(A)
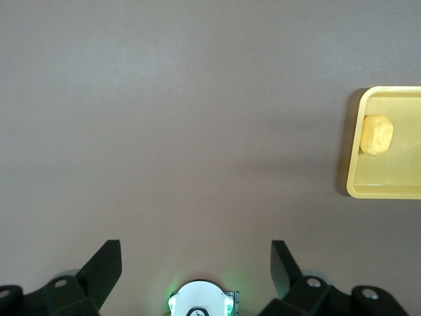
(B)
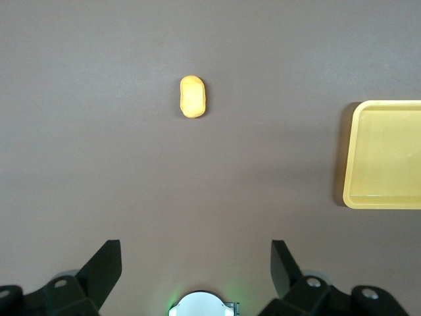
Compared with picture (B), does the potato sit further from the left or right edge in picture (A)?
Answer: left
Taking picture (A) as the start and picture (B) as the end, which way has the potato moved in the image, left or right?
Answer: left
